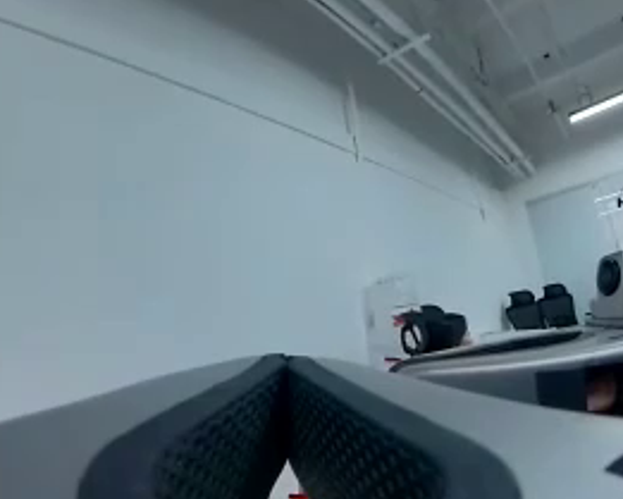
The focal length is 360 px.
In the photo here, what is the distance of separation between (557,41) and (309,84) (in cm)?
371.5

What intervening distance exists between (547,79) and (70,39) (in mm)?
5044

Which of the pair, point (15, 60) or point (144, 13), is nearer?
point (15, 60)

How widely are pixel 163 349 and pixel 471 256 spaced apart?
3184 mm

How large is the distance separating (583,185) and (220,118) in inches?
209.49

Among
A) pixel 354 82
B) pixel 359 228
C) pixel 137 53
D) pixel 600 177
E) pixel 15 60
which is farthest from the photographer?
pixel 600 177

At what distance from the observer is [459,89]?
272.6 cm

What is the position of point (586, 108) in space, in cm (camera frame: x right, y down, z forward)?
(332.2, -153.5, 353.8)

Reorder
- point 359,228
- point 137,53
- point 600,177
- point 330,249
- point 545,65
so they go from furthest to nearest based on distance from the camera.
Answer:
point 600,177 > point 545,65 > point 359,228 > point 330,249 > point 137,53

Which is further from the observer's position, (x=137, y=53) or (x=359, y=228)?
(x=359, y=228)

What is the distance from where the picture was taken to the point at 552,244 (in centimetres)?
492.2

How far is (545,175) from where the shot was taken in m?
4.929

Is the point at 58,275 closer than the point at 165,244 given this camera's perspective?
Yes

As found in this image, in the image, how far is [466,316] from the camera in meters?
3.161

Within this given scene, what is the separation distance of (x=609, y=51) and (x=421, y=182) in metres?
3.201

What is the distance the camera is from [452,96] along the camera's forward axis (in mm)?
2891

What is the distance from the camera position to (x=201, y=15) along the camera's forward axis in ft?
5.271

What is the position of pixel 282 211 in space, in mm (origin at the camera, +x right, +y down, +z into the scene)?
(-141, -186, 1763)

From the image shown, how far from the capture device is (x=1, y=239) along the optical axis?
867 millimetres

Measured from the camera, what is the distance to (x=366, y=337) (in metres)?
2.050

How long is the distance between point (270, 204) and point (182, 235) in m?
0.513

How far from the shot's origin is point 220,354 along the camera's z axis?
4.492 feet

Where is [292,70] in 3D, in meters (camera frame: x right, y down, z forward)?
(-0.113, -1.126, 2.080)
